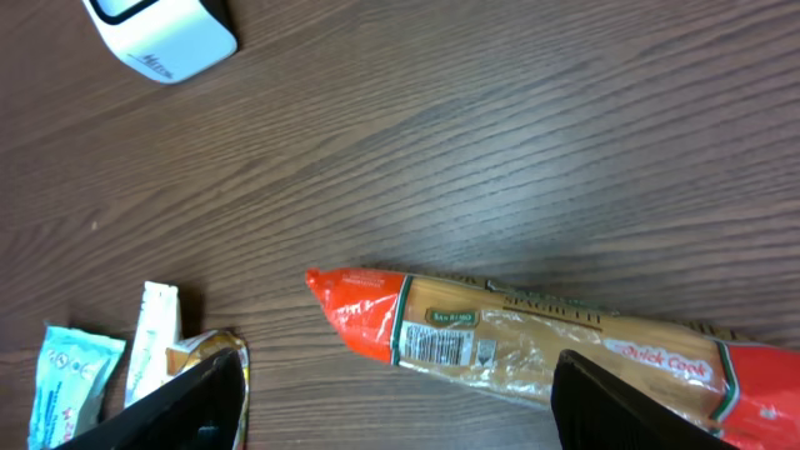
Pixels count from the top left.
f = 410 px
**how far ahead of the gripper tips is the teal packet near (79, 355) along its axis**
20.4 centimetres

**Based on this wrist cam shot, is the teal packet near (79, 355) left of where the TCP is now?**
yes

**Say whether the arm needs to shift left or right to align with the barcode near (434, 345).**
right

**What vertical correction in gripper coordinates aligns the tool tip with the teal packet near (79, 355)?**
down by 18.6 centimetres

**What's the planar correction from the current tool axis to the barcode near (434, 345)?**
right by 2.2 centimetres, down by 9.7 centimetres

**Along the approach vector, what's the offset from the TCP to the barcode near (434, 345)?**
12.0 centimetres

